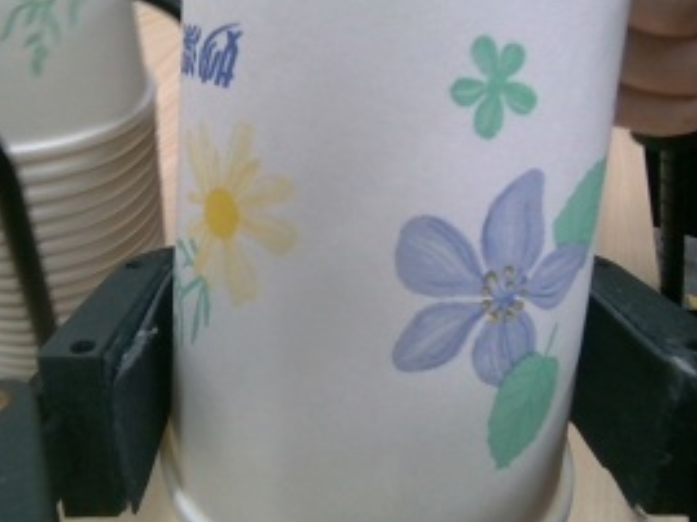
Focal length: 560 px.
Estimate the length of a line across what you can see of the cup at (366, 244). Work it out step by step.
Actual span ~ 4.6 cm
Opposite edges: (177, 238), (593, 253)
Apparent span = sqrt((593 - 177)**2 + (253 - 238)**2) = 416 px
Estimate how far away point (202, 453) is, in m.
0.067
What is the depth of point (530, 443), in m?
0.062
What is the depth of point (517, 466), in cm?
6.2
